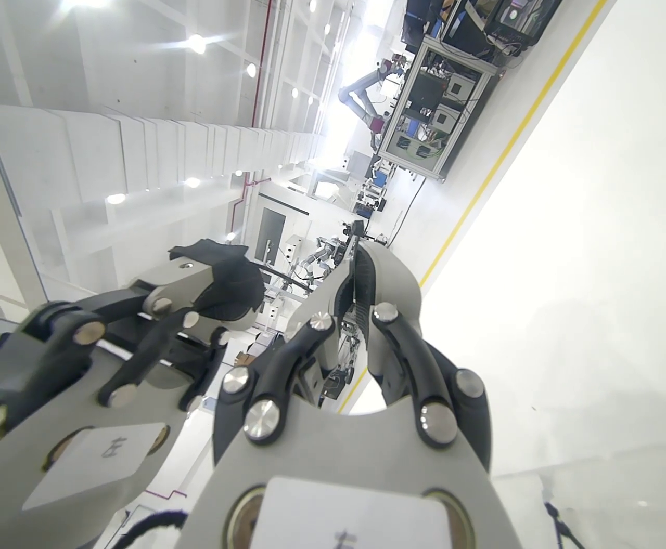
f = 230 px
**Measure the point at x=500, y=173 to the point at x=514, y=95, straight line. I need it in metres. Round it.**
0.9 m

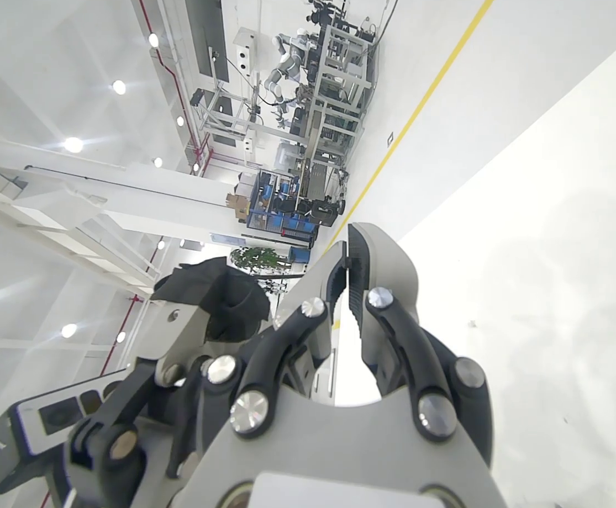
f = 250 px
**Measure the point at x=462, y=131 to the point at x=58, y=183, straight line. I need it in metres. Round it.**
7.2 m

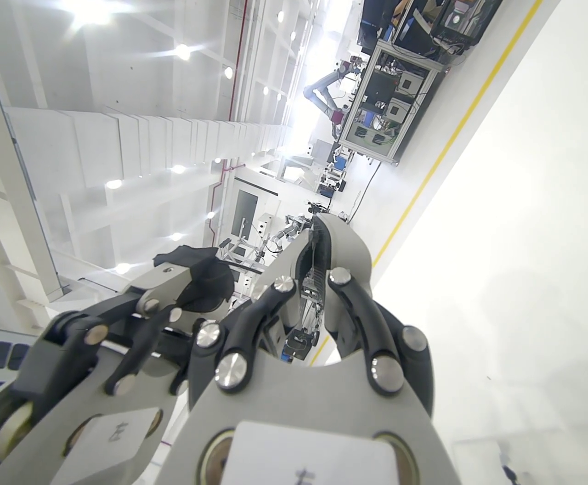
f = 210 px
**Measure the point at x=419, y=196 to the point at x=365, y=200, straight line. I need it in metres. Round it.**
2.3 m

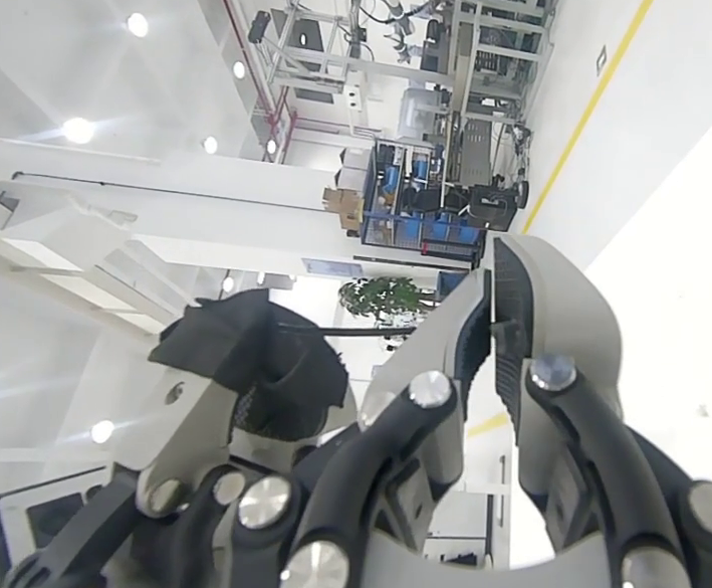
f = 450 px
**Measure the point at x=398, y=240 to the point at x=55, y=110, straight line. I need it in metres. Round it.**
4.8 m

